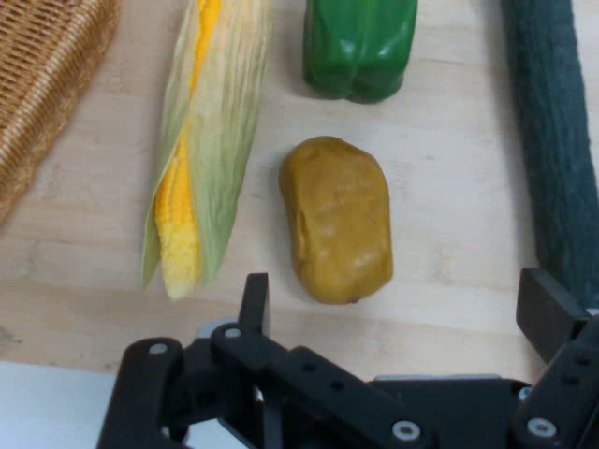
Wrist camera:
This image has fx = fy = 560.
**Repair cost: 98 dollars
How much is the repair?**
The repair costs 98 dollars.

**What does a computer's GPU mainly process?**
Graphics and images

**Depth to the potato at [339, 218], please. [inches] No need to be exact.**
11 inches

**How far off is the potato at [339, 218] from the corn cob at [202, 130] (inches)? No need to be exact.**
3 inches

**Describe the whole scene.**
Several vegetables, some looking like plastic models, lie on a pale wooden surface, including corn in its husk, a green pepper, a brown potato-like item and a long dark green one. Part of a woven basket is at the top left. A black gripper reaches in from the bottom edge.

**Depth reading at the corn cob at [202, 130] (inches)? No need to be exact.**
12 inches

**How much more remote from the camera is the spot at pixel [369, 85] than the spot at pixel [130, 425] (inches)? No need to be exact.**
9 inches

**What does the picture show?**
A black robot gripper is over a light wooden surface with corn, a green pepper, a brown potato-like item and a long dark green vegetable.

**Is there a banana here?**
No, there isn't a banana in view.

